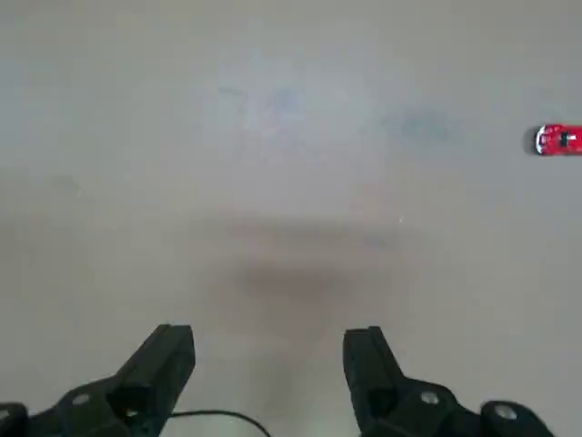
> What's the depth to the car located at x=560, y=140 in cm? No need to be exact. Just the number.
52
> What's the depth to the spot at pixel x=552, y=86 in cm? No need to be exact. Just the number.
53
> What's the depth to the spot at pixel x=24, y=336 in cm? No need to be exact. Just the number.
58
> What's the depth to the spot at pixel x=120, y=315 in cm? No need to be exact. Just the number.
58
> What's the depth to the spot at pixel x=102, y=348 in cm? No need to be exact. Just the number.
59
> What's the depth to the spot at pixel x=422, y=127 in cm? No need to be exact. Just the number.
53
